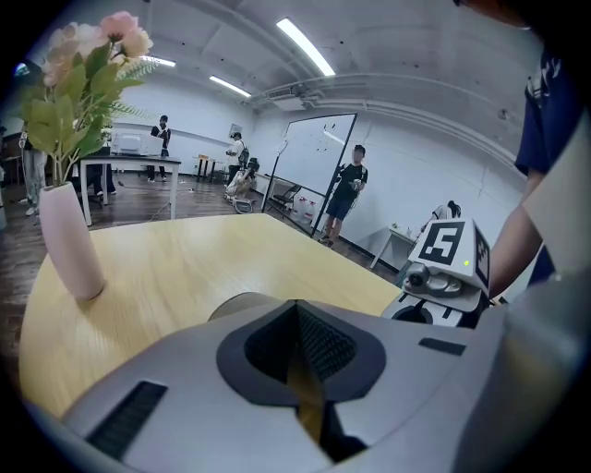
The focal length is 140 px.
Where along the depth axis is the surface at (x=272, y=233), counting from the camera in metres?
0.40m.
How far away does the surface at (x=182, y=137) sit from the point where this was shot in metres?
3.21m.
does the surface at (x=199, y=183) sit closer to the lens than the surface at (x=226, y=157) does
Yes.
